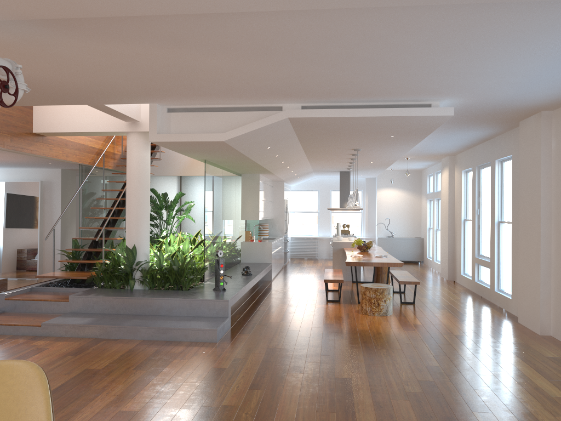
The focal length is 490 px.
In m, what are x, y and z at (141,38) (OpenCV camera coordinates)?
(-0.99, -1.23, 3.48)

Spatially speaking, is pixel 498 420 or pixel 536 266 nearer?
pixel 498 420

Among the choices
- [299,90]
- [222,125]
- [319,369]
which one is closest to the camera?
[319,369]

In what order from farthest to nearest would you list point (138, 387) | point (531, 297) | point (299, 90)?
1. point (531, 297)
2. point (299, 90)
3. point (138, 387)

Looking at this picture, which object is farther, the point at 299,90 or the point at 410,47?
the point at 299,90

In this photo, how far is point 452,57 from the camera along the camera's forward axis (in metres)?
3.87

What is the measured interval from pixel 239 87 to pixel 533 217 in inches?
158

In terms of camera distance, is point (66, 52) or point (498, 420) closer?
point (498, 420)

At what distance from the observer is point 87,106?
22.6ft

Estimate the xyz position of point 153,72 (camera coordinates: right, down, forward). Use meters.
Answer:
(-1.13, -1.23, 4.33)

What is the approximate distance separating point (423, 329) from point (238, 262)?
487 centimetres

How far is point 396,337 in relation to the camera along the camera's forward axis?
572 centimetres

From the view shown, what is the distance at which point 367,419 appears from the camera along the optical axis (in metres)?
3.46

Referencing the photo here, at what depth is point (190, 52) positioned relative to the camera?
3783mm

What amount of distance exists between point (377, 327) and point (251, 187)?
196 inches

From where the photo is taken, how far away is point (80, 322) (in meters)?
5.73

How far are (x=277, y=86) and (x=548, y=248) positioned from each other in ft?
12.5

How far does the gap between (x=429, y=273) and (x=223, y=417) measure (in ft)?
30.0

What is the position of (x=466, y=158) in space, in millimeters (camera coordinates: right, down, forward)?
(3683, -1025, 9620)

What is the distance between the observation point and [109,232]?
8.14m

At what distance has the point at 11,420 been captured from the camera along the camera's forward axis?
224 cm

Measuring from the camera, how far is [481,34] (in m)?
3.36

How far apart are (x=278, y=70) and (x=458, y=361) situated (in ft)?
10.8
